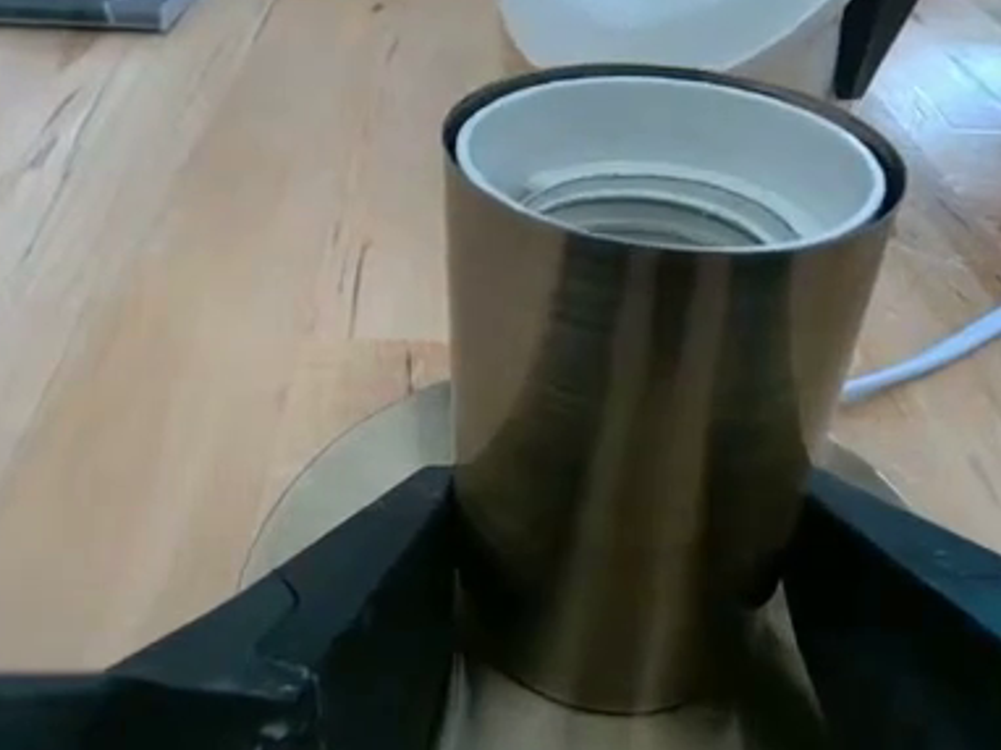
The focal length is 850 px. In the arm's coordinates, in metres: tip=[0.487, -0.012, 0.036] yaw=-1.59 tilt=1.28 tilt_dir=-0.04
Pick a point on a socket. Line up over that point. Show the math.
Socket: at (656, 376)
Spot straight below the gripper: (630, 505)
Error right in the image ≈ -0.003 m
Error up in the image ≈ -0.018 m, ignoring height (the point only appears above the landing spot because of the viewpoint)
Image right, in the arm's axes = (cos(yaw), sin(yaw)) = (cos(-1.59), sin(-1.59)) = (-0.019, -1.000)
Image up, in the arm's axes = (-sin(yaw), cos(yaw)) = (1.000, -0.019)
Move = error right × image right + error up × image up = -0.003 × (-0.019, -1.000) + (-0.018) × (1.000, -0.019) = (-0.018, 0.003) m
Target = tip + move = (0.487, -0.012) + (-0.018, 0.003) = (0.469, -0.009) m
Distance to move = √((-0.018)² + 0.003²) = 0.018 m
Lined up before moving (within 0.02 m)? 0.018 < 0.02, so yes
